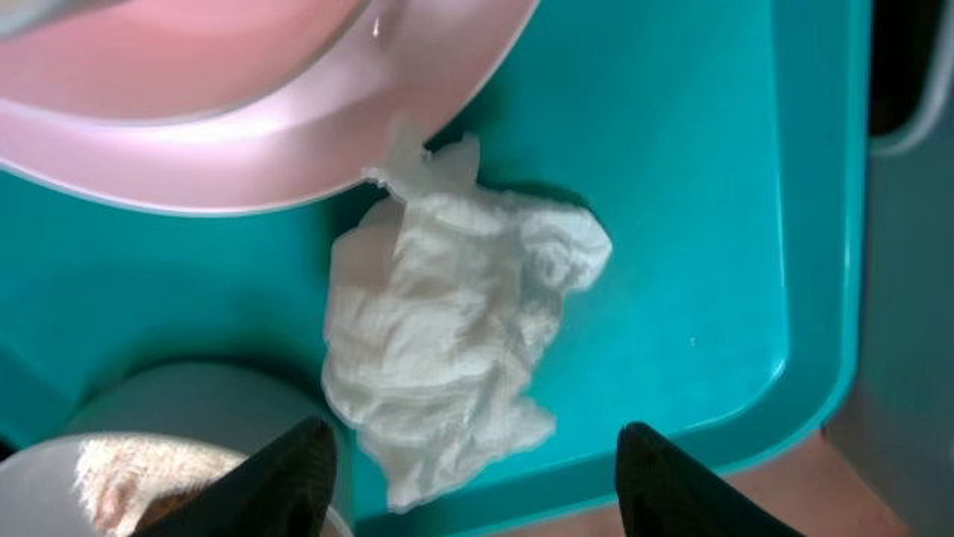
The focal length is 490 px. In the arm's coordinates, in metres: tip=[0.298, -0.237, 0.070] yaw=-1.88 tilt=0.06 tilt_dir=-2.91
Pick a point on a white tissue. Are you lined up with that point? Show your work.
White tissue: pixel (462, 260)
Going straight down, the gripper lands at: (471, 365)
Offset right in the image ≈ -0.003 m
Offset up in the image ≈ 0.024 m
Image right, in the arm's axes = (cos(yaw), sin(yaw)) = (cos(-1.88), sin(-1.88)) = (-0.304, -0.953)
Image up, in the arm's axes = (-sin(yaw), cos(yaw)) = (0.953, -0.304)
Move = offset right × image right + offset up × image up = -0.003 × (-0.304, -0.953) + 0.024 × (0.953, -0.304) = (0.024, -0.004) m
New position = tip + move = (0.298, -0.237) + (0.024, -0.004) = (0.322, -0.241) m
Distance to move = √(0.024² + (-0.004)²) = 0.024 m
Lined up (within 0.02 m)? 0.024 ≥ 0.02, so no
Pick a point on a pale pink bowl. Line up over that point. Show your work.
Pale pink bowl: pixel (151, 60)
Going straight down, the gripper lands at: (471, 365)
Offset right in the image ≈ -0.077 m
Offset up in the image ≈ 0.063 m
Image right, in the arm's axes = (cos(yaw), sin(yaw)) = (cos(-1.88), sin(-1.88)) = (-0.304, -0.953)
Image up, in the arm's axes = (-sin(yaw), cos(yaw)) = (0.953, -0.304)
Move = offset right × image right + offset up × image up = -0.077 × (-0.304, -0.953) + 0.063 × (0.953, -0.304) = (0.083, 0.054) m
New position = tip + move = (0.298, -0.237) + (0.083, 0.054) = (0.381, -0.183) m
Distance to move = √(0.083² + 0.054²) = 0.099 m
Already lined up (within 0.02 m)? 0.099 ≥ 0.02, so no
